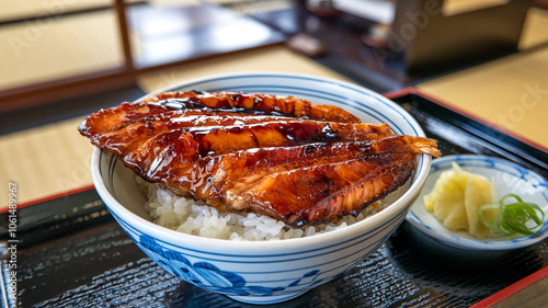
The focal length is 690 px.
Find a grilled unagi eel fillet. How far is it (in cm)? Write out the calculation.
Position in the image: (260, 154)
Opposite edges: (79, 127), (437, 154)
Span in pixels = sqrt((437 - 79)^2 + (154 - 127)^2) = 359 px
True span ≈ 17.2 cm
Depth = focal length * true span / span in pixels = 690 * 17.2 / 359 = 33.1 cm
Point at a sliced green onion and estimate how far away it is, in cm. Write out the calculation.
Position in the image: (513, 216)
Opposite edges: (478, 214), (544, 218)
Span in pixels = sqrt((544 - 478)^2 + (218 - 214)^2) = 66 px
True span ≈ 3.7 cm
Depth = focal length * true span / span in pixels = 690 * 3.7 / 66 = 38.7 cm
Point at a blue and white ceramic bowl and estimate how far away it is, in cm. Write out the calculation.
Position in the image: (266, 257)
Opposite edges: (138, 243), (427, 158)
Span in pixels = sqrt((427 - 138)^2 + (243 - 158)^2) = 301 px
True span ≈ 13.1 cm
Depth = focal length * true span / span in pixels = 690 * 13.1 / 301 = 30.0 cm
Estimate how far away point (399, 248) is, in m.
0.369
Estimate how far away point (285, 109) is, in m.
0.372
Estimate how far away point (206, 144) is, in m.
0.330
